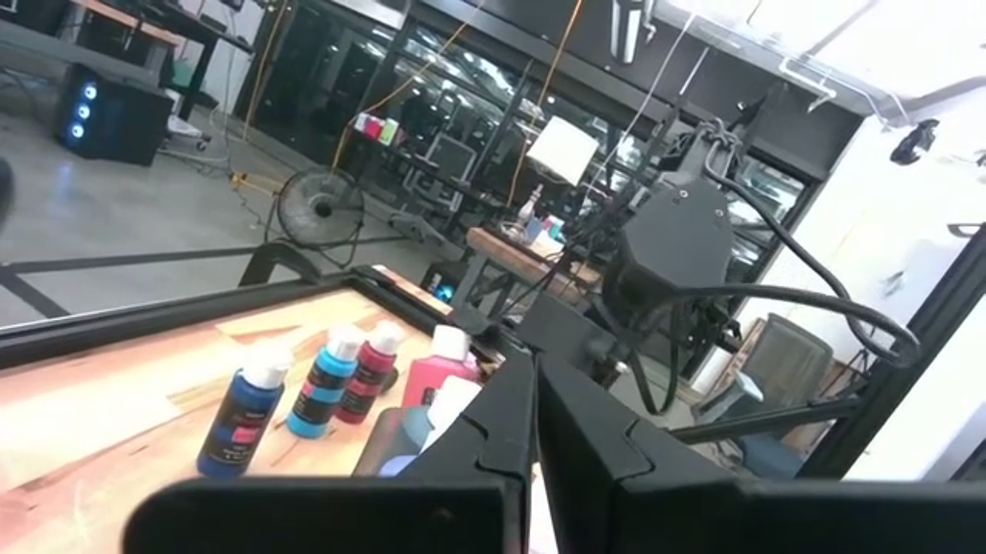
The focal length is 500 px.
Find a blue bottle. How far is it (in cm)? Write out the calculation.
Location: (333, 368)
Edges: (300, 436), (353, 327)
Apparent size = sqrt((353 - 300)^2 + (436 - 327)^2) = 121 px
True size: about 10.3 cm
Depth = focal length * true size / apparent size = 500 * 10.3 / 121 = 42.6 cm
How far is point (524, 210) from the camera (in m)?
2.268
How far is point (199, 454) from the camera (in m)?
0.344
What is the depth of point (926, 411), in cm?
288.3
